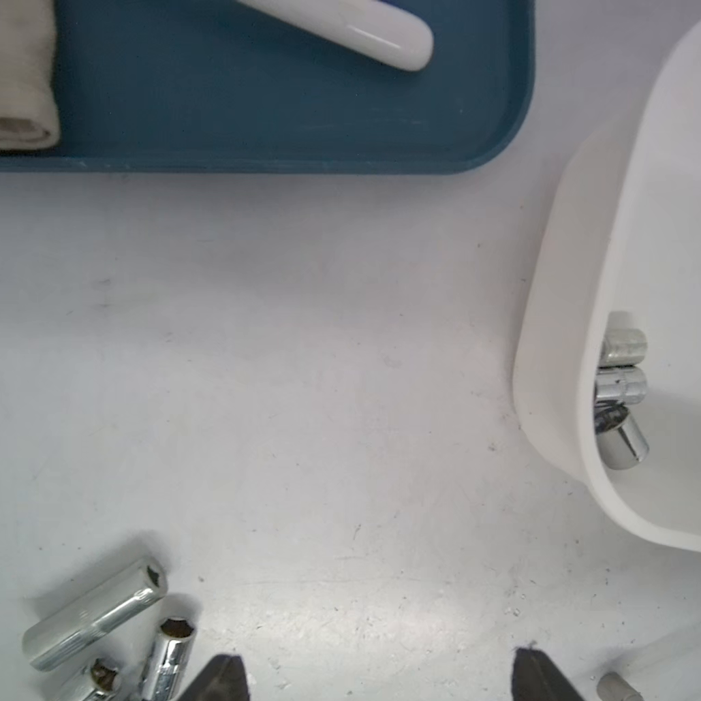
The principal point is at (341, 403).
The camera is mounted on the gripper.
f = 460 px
Prompt: Using the camera's axis convention (x right, y down, z forward), give the vector in cm that goes from the gripper's fingertips to the thin socket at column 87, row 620.
Response: (-10.0, 2.2, 7.2)

